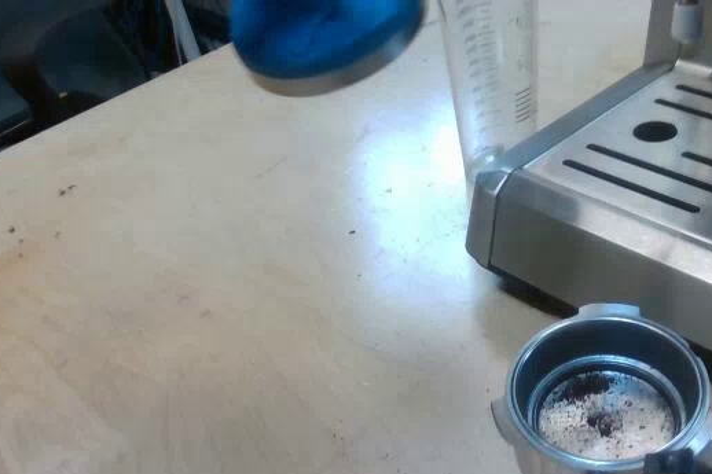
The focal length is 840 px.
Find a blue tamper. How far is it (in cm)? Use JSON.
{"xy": [327, 40], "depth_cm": 19.8}
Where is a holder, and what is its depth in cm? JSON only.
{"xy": [609, 407], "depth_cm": 27.3}
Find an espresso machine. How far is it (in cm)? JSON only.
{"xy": [664, 221], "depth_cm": 32.1}
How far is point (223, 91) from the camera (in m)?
0.622
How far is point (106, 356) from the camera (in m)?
0.413
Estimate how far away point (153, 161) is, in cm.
55.7
